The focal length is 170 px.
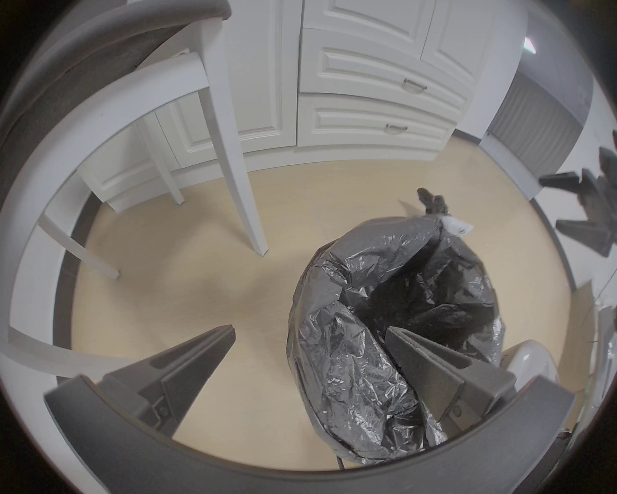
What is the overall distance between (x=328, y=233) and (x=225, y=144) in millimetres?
334

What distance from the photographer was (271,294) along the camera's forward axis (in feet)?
1.18

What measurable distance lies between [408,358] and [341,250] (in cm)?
9.2

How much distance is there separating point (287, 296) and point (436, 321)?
28.4 cm

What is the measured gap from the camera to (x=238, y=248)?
41.0cm

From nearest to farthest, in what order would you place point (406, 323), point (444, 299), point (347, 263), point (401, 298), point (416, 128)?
point (347, 263)
point (444, 299)
point (406, 323)
point (401, 298)
point (416, 128)

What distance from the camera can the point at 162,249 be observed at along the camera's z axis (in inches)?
15.38

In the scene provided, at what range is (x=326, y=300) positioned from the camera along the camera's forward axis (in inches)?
4.58

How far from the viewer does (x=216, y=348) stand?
0.07m

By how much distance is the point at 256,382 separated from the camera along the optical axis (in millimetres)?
266

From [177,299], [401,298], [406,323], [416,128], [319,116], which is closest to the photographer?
[406,323]

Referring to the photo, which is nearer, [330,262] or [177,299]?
[330,262]

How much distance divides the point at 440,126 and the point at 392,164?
0.32 metres

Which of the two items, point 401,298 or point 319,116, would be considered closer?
point 401,298

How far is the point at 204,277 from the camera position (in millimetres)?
364

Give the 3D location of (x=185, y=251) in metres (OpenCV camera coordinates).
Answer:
(-0.335, 0.011, 0.394)

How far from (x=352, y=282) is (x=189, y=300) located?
38.7cm

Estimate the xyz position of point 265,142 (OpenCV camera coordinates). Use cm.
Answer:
(-14.0, -34.1, 47.8)

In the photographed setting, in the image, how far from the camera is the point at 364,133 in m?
0.53

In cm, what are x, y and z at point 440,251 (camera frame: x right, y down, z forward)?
(15.8, 0.4, 16.8)

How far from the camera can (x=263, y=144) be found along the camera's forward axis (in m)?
0.48

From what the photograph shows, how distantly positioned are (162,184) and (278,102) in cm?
49.1
